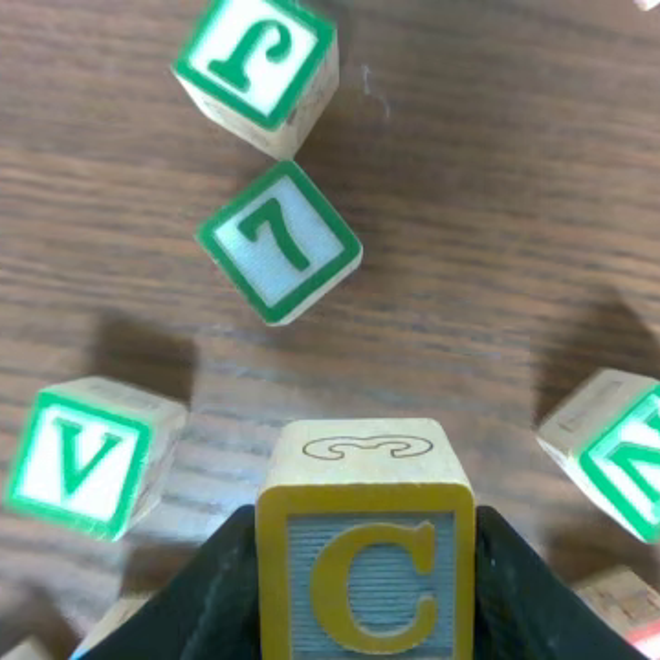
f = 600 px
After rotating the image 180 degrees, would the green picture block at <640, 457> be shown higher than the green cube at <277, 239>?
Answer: yes
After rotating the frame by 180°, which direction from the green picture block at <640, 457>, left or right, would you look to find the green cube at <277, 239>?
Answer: right
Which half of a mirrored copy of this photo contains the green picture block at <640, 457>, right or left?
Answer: left
